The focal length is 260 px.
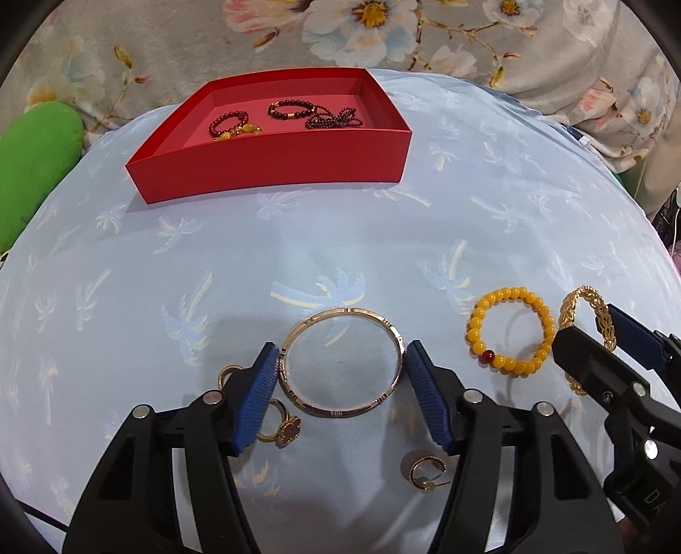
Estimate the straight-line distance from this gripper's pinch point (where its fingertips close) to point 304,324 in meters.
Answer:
0.021

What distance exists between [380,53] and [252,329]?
558 mm

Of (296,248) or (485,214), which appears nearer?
(296,248)

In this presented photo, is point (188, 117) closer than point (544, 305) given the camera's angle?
No

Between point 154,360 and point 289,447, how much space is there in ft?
0.292

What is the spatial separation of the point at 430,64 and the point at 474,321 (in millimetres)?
576

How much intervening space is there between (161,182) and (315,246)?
0.153m

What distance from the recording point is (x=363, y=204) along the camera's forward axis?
189 millimetres

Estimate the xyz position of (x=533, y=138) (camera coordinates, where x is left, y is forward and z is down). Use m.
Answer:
(-0.351, 0.330, -0.251)

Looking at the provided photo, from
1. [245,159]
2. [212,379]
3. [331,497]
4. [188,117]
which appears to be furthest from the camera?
[188,117]

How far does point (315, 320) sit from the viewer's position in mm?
135

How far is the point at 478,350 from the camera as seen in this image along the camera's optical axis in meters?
0.123

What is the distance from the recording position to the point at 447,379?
0.086m

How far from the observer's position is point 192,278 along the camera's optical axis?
146 mm

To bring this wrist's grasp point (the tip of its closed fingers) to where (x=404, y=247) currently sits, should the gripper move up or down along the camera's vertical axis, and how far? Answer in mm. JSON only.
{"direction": "up", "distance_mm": 53}

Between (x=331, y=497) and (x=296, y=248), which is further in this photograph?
(x=296, y=248)

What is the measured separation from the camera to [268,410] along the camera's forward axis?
0.109 metres

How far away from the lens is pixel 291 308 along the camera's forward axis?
139 mm

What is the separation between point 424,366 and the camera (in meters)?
0.097

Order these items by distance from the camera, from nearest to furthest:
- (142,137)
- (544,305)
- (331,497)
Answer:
(331,497) < (544,305) < (142,137)

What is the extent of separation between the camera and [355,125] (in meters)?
0.266

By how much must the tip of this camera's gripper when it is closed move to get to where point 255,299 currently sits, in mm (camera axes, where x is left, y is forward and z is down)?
(48, 10, -22)

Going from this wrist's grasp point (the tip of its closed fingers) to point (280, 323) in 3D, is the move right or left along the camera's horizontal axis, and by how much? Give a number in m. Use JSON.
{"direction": "left", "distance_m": 0.032}

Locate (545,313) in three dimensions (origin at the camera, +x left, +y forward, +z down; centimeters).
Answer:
(-13.5, 13.3, 2.4)

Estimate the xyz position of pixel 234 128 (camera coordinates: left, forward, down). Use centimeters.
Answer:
(12.5, 25.5, -17.5)

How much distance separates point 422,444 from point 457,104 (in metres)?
0.457
